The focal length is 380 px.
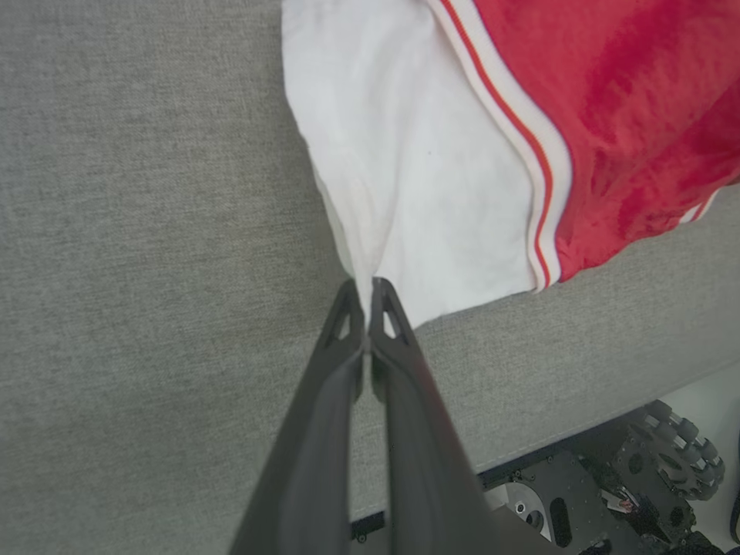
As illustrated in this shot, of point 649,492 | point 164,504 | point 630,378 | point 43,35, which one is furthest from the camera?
point 649,492

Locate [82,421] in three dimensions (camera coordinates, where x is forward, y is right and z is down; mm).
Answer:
(125, -101, 51)

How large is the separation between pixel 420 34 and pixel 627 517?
60.2 cm

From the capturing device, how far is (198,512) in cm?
14.3

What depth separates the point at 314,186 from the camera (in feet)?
0.472

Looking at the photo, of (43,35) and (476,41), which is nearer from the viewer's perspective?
(43,35)

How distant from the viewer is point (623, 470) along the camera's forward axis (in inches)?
17.64

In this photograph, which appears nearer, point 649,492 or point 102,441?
point 102,441

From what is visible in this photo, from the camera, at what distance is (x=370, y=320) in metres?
0.090

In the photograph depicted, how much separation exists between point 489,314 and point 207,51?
0.514ft

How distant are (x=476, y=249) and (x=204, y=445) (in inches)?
5.29

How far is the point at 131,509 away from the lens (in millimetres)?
135

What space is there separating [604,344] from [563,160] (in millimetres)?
103

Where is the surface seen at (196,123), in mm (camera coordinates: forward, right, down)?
(129, -62, -55)

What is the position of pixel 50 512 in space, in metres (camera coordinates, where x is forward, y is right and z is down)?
(0.125, -0.114, 0.085)

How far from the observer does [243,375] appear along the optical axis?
14.2 cm

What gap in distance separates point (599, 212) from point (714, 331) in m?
0.135

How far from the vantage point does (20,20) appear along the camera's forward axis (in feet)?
0.362

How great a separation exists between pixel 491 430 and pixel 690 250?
15.5 centimetres

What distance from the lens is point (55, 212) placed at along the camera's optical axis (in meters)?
0.117

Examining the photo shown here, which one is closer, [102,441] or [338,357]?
[338,357]

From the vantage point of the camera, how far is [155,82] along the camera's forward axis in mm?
124

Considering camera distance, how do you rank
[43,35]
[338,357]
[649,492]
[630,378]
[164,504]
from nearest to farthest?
1. [338,357]
2. [43,35]
3. [164,504]
4. [630,378]
5. [649,492]
